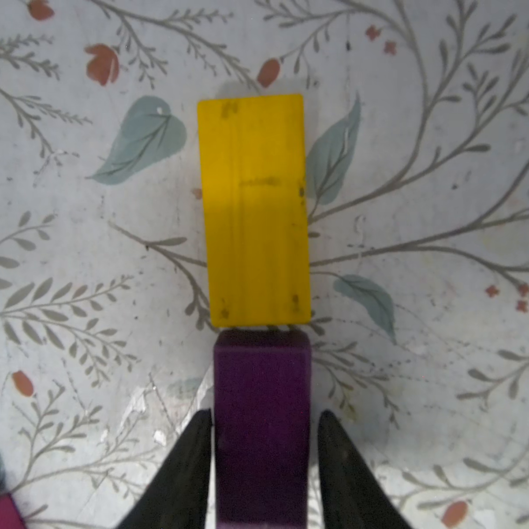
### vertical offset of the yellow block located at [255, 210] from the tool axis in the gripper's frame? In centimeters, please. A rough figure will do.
Move 6 cm up.

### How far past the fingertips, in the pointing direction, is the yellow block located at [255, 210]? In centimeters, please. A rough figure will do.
2 cm or so.

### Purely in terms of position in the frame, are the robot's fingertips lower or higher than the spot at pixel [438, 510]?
The robot's fingertips are higher in the frame.

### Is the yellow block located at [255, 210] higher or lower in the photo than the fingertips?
The yellow block located at [255, 210] is higher in the photo.

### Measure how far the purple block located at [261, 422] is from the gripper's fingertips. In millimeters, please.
10 mm away.

